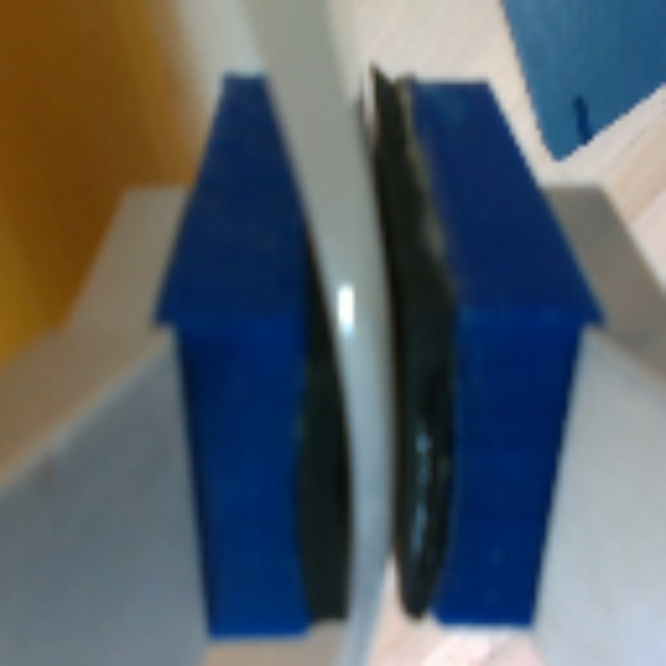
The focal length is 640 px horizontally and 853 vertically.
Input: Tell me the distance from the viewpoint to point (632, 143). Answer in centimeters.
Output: 41.4
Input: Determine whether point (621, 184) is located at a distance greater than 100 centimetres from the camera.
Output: No
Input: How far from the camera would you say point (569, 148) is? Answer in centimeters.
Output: 41.4
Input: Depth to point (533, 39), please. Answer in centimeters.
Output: 39.4
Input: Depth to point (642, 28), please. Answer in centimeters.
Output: 38.4
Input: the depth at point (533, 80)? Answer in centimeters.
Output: 40.3
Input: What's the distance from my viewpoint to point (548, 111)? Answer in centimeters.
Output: 40.9
